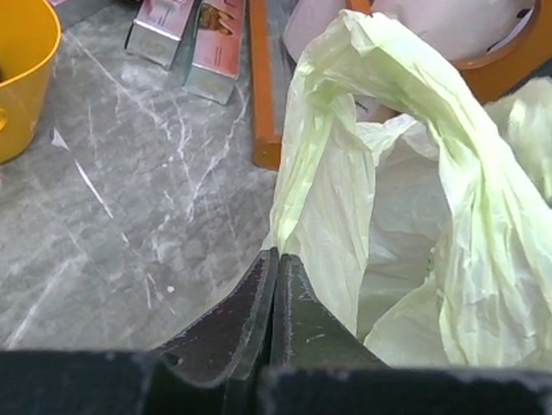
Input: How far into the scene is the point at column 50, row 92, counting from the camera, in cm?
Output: around 48.2 cm
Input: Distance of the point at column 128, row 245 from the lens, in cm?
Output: around 43.1 cm
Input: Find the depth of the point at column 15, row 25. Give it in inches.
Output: around 16.1 in
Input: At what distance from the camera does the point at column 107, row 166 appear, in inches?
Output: around 18.2 in
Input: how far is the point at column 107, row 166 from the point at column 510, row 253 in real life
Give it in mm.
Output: around 395 mm
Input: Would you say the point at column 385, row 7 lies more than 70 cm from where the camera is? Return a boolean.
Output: false
